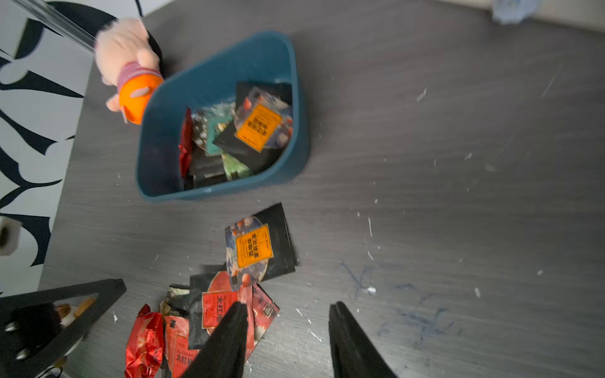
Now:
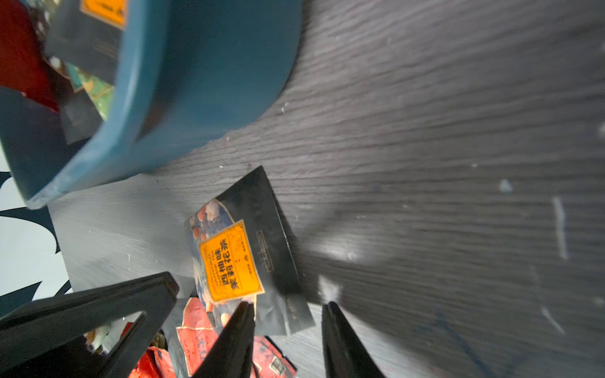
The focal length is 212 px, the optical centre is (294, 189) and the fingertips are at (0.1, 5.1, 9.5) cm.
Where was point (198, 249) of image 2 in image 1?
[234, 240]
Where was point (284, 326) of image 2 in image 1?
[280, 271]
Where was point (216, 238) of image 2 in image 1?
[249, 233]
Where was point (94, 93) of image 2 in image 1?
[225, 160]
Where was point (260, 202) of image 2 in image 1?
[277, 217]
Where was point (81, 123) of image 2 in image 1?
[203, 168]
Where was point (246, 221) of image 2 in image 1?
[269, 224]
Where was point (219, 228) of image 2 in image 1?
[252, 228]
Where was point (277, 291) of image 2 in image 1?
[282, 255]
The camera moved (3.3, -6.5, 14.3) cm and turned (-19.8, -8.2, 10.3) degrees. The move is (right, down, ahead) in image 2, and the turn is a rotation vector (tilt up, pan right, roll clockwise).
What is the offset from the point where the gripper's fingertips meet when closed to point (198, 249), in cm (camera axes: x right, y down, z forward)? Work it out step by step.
Same point in image 1: (234, 240)
Lens distortion: small
With the camera's turn undone = (234, 240) rotated by (19.8, 8.2, -10.3) degrees = (270, 172)
Disparity in y = 172 − 249 = -77 px
Pixels from centre = 172 − 189 = -17 px
Depth = (focal length × move down − pixels from centre × move ahead) ÷ disparity = (212 × (-6.5) − (-17) × 14.3) ÷ (-77) = (-1378 − (-243.1)) ÷ (-77) = -1134.9 ÷ (-77) = 14.7 cm
Right of the camera ≈ -6.7 cm
Down from the camera ≈ 3.9 cm
From the fingertips = (right, down, depth) − fingertips = (-6.7, 3.9, 14.7) − (0.1, 5.1, 9.5) = (-6.8, -1.2, 5.2) cm
Would closing now pinch that exact spot? no
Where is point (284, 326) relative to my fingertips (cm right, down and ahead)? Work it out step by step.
Same point in image 1: (280, 271)
Lens distortion: small
With the camera's turn undone = (280, 271) rotated by (19.8, 8.2, -10.3) degrees = (318, 193)
Disparity in y = 193 − 326 = -133 px
Pixels from centre = 193 − 189 = 4 px
Depth = (focal length × move down − pixels from centre × move ahead) ÷ disparity = (212 × (-6.5) − 4 × 14.3) ÷ (-133) = (-1378 − 57.2) ÷ (-133) = -1435.2 ÷ (-133) = 10.8 cm
Right of the camera ≈ -0.5 cm
Down from the camera ≈ 6.5 cm
From the fingertips = (right, down, depth) − fingertips = (-0.5, 6.5, 10.8) − (0.1, 5.1, 9.5) = (-0.6, 1.4, 1.3) cm
Would closing now pinch that exact spot? no
